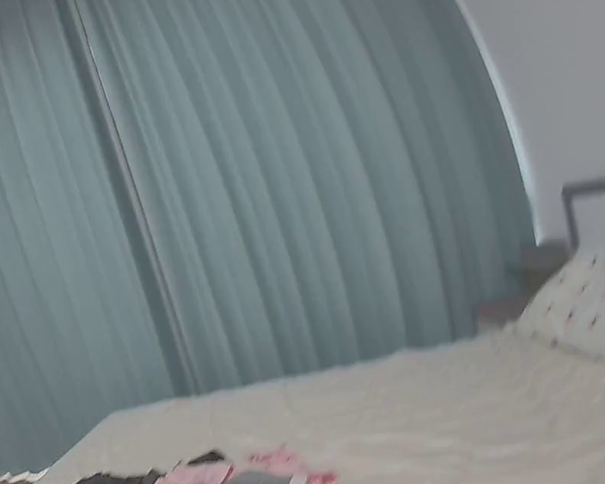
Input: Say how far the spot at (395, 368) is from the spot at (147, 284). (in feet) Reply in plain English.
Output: Straight-line distance, the spot at (395, 368) to the spot at (147, 284): 3.7 feet.
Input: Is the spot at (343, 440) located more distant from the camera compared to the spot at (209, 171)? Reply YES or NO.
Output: NO
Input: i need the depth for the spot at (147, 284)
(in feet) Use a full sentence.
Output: The distance between the camera and the spot at (147, 284) comes out to 5.6 feet.
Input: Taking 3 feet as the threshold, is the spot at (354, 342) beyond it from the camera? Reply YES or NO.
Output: YES
